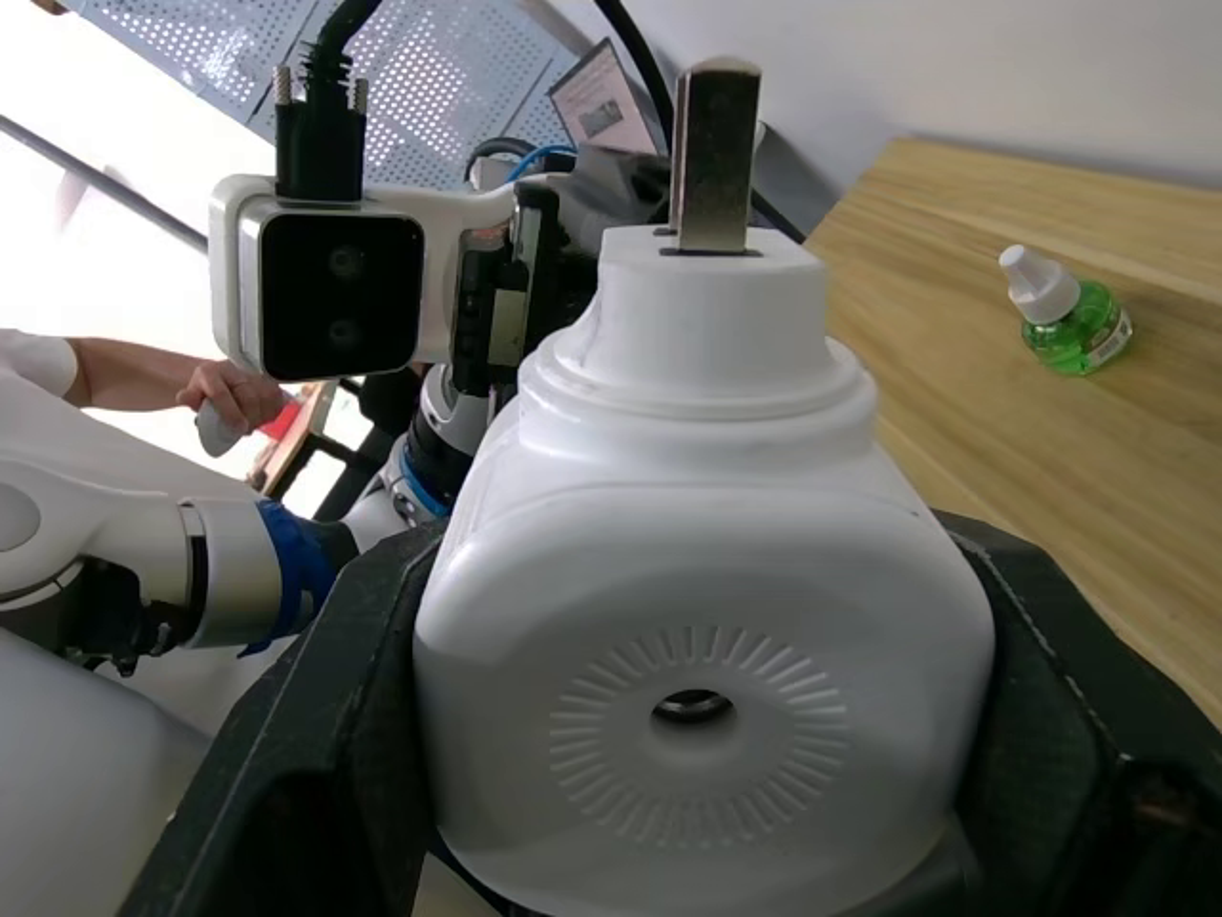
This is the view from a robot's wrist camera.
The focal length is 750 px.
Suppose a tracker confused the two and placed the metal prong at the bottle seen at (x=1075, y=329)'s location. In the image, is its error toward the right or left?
right
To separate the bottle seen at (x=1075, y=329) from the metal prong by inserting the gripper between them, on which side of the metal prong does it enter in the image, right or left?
right
